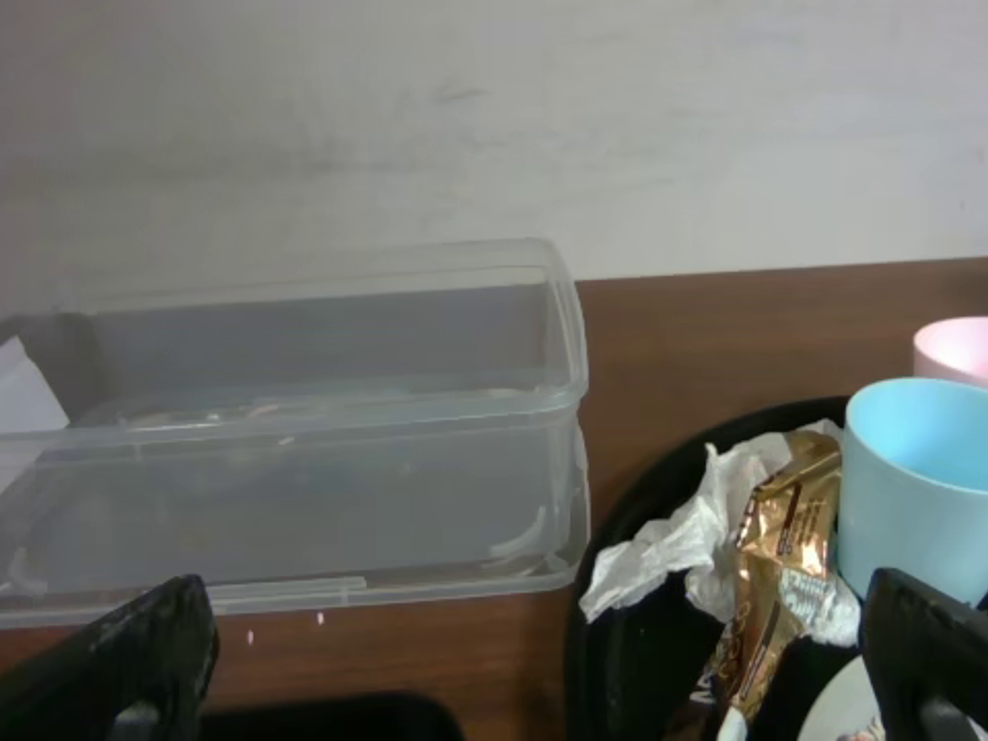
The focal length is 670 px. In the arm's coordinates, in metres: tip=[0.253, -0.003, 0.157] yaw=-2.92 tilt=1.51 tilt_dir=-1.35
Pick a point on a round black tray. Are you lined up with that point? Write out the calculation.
Round black tray: pixel (634, 655)
Where the gripper would land if it went straight down: below the picture
Offset right in the picture ≈ 0.031 m
Offset up in the picture ≈ 0.115 m
Picture right, in the arm's axes = (cos(yaw), sin(yaw)) = (cos(-2.92), sin(-2.92)) = (-0.976, -0.220)
Picture up, in the arm's axes = (-sin(yaw), cos(yaw)) = (0.220, -0.976)
Move = offset right * picture right + offset up * picture up = 0.031 * (-0.976, -0.220) + 0.115 * (0.220, -0.976) = (-0.005, -0.119) m
New position = tip + move = (0.253, -0.003) + (-0.005, -0.119) = (0.248, -0.122) m
Length of the move = sqrt((-0.005)^2 + (-0.119)^2) = 0.119 m
Lined up (within 0.02 m)? 0.119 >= 0.02, so no
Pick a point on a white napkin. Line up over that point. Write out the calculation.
White napkin: pixel (676, 544)
Where the gripper would land if it went straight down: below the picture
Offset right in the picture ≈ 0.051 m
Offset up in the picture ≈ 0.146 m
Picture right, in the arm's axes = (cos(yaw), sin(yaw)) = (cos(-2.92), sin(-2.92)) = (-0.976, -0.220)
Picture up, in the arm's axes = (-sin(yaw), cos(yaw)) = (0.220, -0.976)
Move = offset right * picture right + offset up * picture up = 0.051 * (-0.976, -0.220) + 0.146 * (0.220, -0.976) = (-0.018, -0.154) m
New position = tip + move = (0.253, -0.003) + (-0.018, -0.154) = (0.235, -0.157) m
Length of the move = sqrt((-0.018)^2 + (-0.154)^2) = 0.155 m
Lined up before the move (within 0.02 m)? 0.155 >= 0.02, so no
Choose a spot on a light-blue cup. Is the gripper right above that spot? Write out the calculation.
Light-blue cup: pixel (956, 455)
Where the gripper would land if it went straight down: below the picture
Offset right in the picture ≈ 0.179 m
Offset up in the picture ≈ 0.173 m
Picture right, in the arm's axes = (cos(yaw), sin(yaw)) = (cos(-2.92), sin(-2.92)) = (-0.976, -0.220)
Picture up, in the arm's axes = (-sin(yaw), cos(yaw)) = (0.220, -0.976)
Move = offset right * picture right + offset up * picture up = 0.179 * (-0.976, -0.220) + 0.173 * (0.220, -0.976) = (-0.137, -0.208) m
New position = tip + move = (0.253, -0.003) + (-0.137, -0.208) = (0.116, -0.211) m
Length of the move = sqrt((-0.137)^2 + (-0.208)^2) = 0.249 m
Lined up (within 0.02 m)? 0.249 >= 0.02, so no
